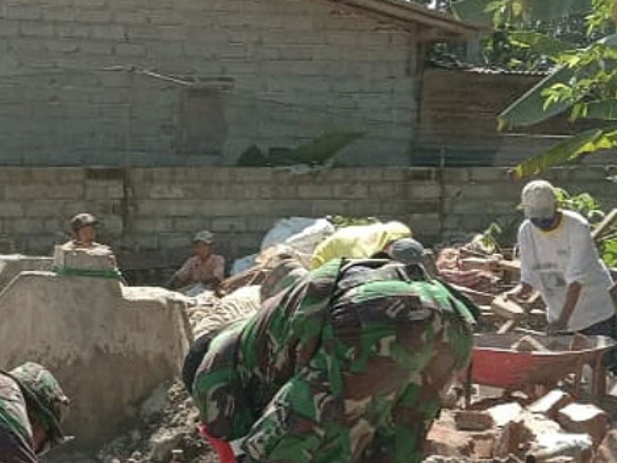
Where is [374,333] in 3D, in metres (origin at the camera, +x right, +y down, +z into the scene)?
(0.18, 0.28, 3.64)

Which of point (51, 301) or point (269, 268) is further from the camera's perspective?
point (269, 268)

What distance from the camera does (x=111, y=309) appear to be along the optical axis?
7147 mm

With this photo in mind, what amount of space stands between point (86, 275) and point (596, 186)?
304 inches

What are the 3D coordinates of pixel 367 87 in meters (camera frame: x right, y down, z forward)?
(0.67, -1.65, 15.10)

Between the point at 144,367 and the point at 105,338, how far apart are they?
272 mm

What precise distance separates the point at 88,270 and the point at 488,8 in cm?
253

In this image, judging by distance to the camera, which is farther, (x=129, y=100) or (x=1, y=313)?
(x=129, y=100)

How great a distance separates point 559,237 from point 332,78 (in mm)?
7885

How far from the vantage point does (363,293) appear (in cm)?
368

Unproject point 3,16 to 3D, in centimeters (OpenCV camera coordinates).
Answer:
(-325, -229, 1379)

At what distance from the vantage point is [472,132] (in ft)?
50.8

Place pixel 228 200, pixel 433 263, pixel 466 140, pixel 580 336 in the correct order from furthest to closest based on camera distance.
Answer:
pixel 466 140 > pixel 228 200 > pixel 433 263 > pixel 580 336

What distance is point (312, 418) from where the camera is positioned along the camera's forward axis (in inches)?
141

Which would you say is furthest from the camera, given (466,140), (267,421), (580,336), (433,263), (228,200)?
(466,140)

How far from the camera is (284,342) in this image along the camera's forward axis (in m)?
3.76

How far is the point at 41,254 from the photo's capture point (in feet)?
40.8

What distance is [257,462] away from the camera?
142 inches

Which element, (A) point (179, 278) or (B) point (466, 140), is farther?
(B) point (466, 140)

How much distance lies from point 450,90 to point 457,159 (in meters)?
0.84

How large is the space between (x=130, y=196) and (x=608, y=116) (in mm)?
4897

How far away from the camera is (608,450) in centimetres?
569

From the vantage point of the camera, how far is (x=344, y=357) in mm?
3639
